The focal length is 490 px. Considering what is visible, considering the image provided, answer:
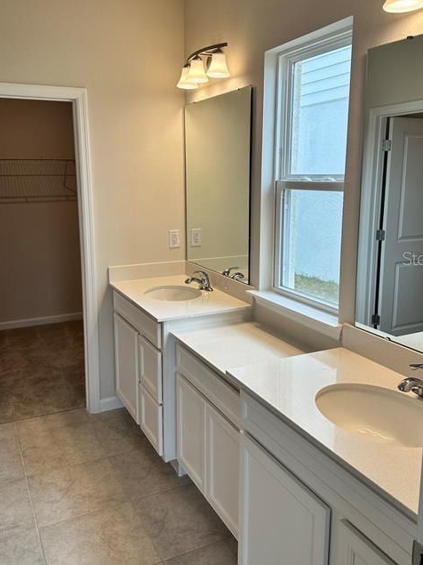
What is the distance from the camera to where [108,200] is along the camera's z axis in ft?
10.2

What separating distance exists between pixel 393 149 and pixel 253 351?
3.32ft

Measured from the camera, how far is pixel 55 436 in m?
3.06

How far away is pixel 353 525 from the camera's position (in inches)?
49.6

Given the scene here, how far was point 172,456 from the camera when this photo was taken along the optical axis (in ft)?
8.61

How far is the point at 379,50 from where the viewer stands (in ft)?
5.44

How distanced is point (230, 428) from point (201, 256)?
1.48 m

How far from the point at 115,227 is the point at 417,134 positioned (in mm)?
2052

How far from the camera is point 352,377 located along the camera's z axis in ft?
5.55

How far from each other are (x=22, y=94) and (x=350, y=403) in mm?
2439

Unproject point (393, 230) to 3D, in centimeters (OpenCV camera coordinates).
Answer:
(64, -18, 171)

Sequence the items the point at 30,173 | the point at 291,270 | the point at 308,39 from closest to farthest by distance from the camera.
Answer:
the point at 308,39 → the point at 291,270 → the point at 30,173

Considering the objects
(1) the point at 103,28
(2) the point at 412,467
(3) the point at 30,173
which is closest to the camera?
(2) the point at 412,467

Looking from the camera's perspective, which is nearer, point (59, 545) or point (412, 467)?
point (412, 467)

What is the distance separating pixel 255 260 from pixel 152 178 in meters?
1.05

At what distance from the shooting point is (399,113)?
1.63 m

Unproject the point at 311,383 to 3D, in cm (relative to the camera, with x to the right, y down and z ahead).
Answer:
(34, 34, 167)

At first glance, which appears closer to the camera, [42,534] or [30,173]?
[42,534]

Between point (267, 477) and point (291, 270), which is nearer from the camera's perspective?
point (267, 477)

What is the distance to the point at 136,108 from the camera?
3086 millimetres

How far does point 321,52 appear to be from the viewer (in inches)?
83.0

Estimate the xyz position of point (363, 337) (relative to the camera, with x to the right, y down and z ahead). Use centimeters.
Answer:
(58, 21, 188)

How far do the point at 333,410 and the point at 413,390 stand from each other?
272 mm
